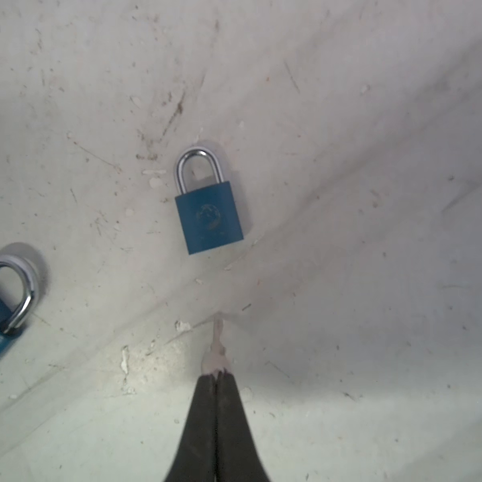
Ignore everything else; how wide is the dark padlock located at (208,215)? I need it in cm.
Probably around 2.4 cm.
How far into the scene is the dark padlock located at (208,215), counting from the camera? I need it in cm.
Approximately 11.4 cm.
I'd like the real length of the dark padlock located at (208,215), please. I need it in cm.
close to 4.1 cm
